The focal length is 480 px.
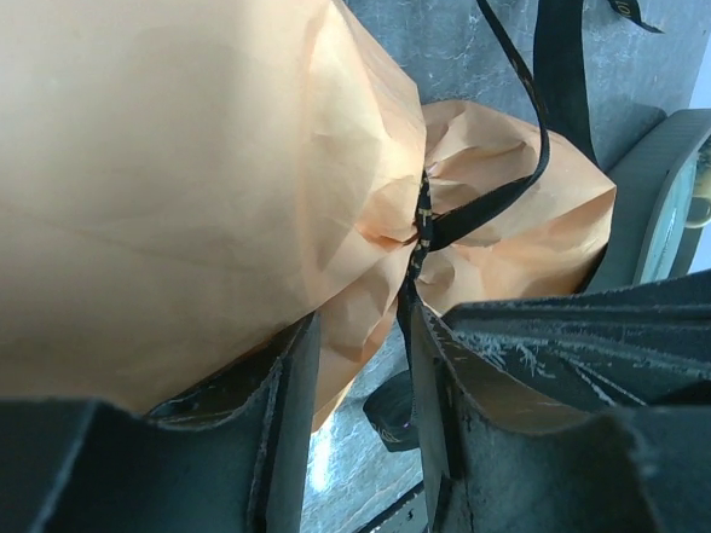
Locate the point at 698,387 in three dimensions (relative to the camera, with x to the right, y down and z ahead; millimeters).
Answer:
(88, 31, 118)

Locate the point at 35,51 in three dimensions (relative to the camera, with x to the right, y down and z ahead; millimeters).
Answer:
(-45, -30, 67)

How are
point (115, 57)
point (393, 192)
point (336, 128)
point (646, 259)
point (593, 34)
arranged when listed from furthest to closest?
point (646, 259) → point (593, 34) → point (393, 192) → point (336, 128) → point (115, 57)

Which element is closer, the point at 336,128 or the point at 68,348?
the point at 68,348

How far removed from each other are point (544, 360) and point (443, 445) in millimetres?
62

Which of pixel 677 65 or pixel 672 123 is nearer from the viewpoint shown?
pixel 672 123

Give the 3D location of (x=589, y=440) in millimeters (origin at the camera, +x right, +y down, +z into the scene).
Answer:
(18, 13, 36)

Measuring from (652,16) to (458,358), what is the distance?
0.47 metres

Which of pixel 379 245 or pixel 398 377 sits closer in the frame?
pixel 379 245

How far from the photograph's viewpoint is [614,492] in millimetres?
33

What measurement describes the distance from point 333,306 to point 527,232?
0.09 m

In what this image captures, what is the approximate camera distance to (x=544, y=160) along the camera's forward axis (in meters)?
0.17

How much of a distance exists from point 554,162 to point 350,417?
152 millimetres

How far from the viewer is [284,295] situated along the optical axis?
0.378 feet

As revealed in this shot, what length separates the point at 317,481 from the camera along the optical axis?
23.3cm

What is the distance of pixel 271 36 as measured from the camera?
8.7 centimetres

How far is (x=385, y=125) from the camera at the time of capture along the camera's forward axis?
4.48 inches

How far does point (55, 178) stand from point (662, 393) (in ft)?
0.48

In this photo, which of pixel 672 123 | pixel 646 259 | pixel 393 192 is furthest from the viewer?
pixel 672 123

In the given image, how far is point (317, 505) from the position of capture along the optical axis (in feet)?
0.78

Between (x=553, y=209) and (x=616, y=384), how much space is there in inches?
3.00

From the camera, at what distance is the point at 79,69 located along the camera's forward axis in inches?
2.76

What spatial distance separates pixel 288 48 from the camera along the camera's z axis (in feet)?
0.30
